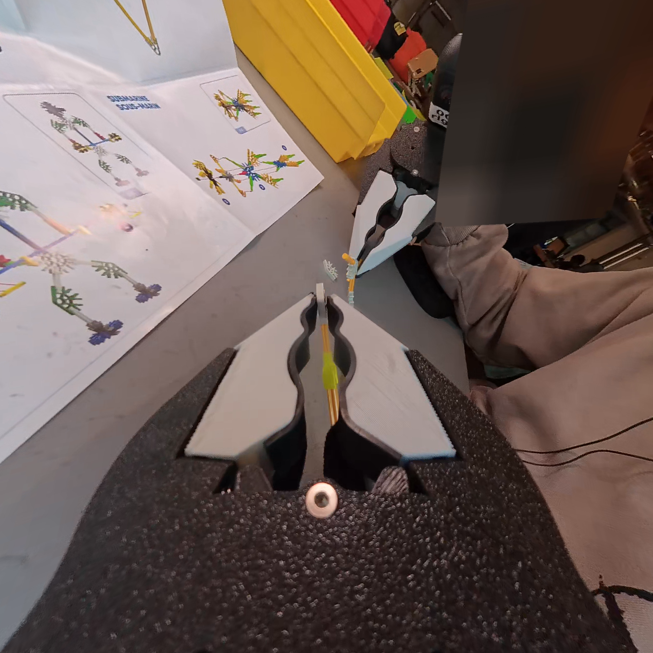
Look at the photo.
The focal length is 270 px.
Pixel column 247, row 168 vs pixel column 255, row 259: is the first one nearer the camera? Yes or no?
No
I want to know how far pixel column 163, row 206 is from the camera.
Pixel column 163, row 206 appears at a camera distance of 19 cm.
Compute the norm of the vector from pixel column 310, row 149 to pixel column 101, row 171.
Straight-line distance, pixel column 310, row 149 to pixel column 101, row 171: 30 cm.
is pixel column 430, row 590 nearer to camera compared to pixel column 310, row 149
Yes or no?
Yes
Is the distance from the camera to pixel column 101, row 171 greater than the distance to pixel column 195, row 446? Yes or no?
Yes
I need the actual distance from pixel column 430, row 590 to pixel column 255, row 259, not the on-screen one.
Measured point to point, pixel column 430, row 590 and pixel column 255, row 259 are 21 cm apart.
